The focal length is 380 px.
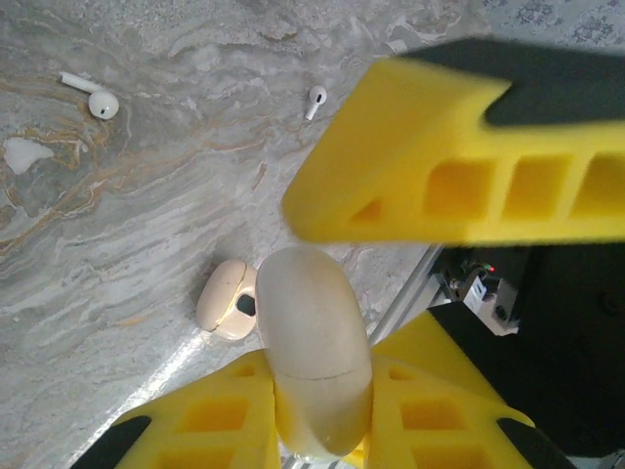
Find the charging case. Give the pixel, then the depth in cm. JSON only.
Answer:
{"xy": [308, 303], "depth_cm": 7.5}

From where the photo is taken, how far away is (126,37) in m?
0.240

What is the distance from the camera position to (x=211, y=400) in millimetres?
70

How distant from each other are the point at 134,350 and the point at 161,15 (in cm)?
22.2

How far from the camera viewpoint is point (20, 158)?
0.677 ft

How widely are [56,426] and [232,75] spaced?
0.257 metres

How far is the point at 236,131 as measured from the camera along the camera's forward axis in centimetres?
29.3

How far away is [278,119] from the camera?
31.8cm

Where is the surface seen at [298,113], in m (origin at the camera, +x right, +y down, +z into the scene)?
(-0.011, -0.104, 0.331)

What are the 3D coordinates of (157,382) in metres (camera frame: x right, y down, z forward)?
(-0.102, 0.099, 0.255)

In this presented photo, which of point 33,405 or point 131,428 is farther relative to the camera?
point 33,405

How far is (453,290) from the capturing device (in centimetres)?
48.2

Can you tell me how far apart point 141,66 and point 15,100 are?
0.074 meters

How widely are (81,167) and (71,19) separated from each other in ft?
0.283

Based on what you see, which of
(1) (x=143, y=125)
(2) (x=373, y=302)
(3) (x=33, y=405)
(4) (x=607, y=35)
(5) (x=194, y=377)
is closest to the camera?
(3) (x=33, y=405)

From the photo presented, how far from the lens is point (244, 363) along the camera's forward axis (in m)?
0.082

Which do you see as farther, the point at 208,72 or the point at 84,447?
the point at 208,72

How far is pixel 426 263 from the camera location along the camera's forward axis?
45.6 centimetres
